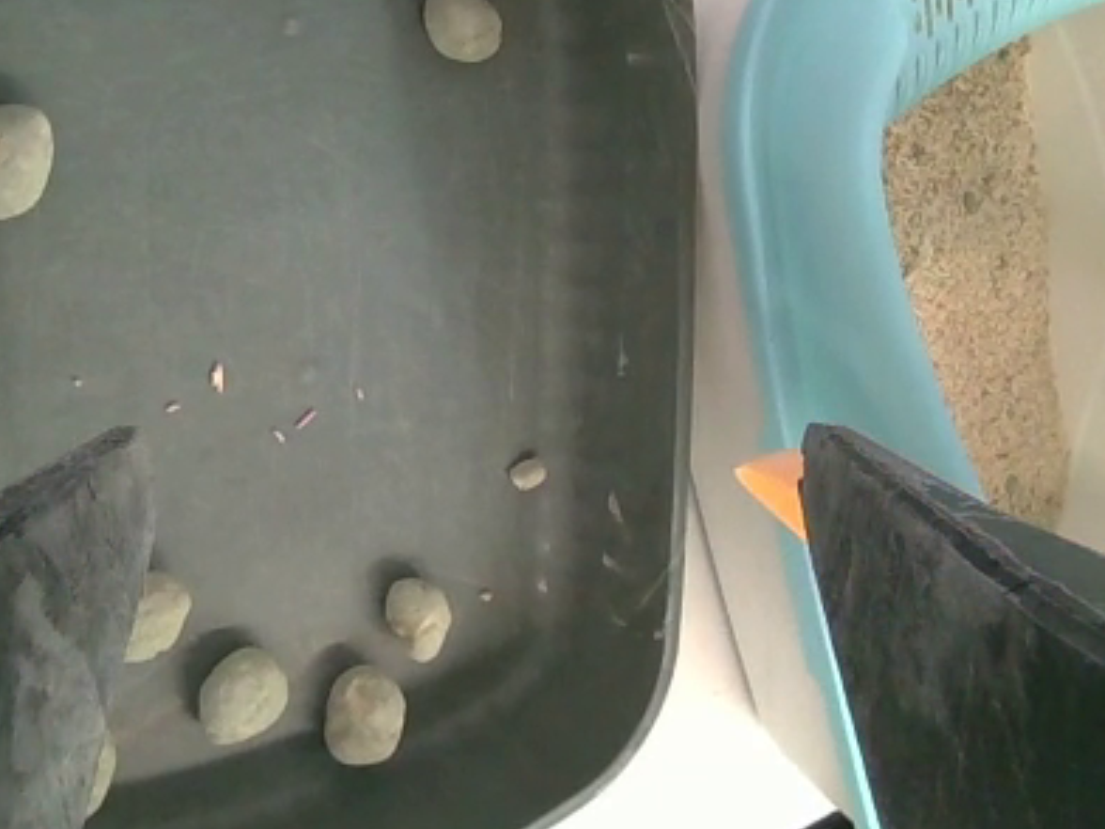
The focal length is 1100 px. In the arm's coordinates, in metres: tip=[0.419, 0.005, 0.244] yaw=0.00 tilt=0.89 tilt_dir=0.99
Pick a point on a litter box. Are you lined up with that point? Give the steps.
Litter box: at (421, 255)
Where the gripper would land if lowered vertically: (66, 276)
Error right in the picture ≈ 0.127 m
Error up in the picture ≈ -0.003 m
Picture right, in the arm's axes = (cos(yaw), sin(yaw)) = (cos(0.00), sin(0.00)) = (1.000, 0.000)
Picture up, in the arm's axes = (-sin(yaw), cos(yaw)) = (0.000, 1.000)
Move = error right * picture right + error up * picture up = 0.127 * (1.000, 0.000) + (-0.003) * (0.000, 1.000) = (0.127, -0.003) m
New position = tip + move = (0.419, 0.005) + (0.127, -0.003) = (0.546, 0.002) m
Length of the move = sqrt(0.127^2 + (-0.003)^2) = 0.127 m
Lined up (within 0.02 m)? 0.127 >= 0.02, so no
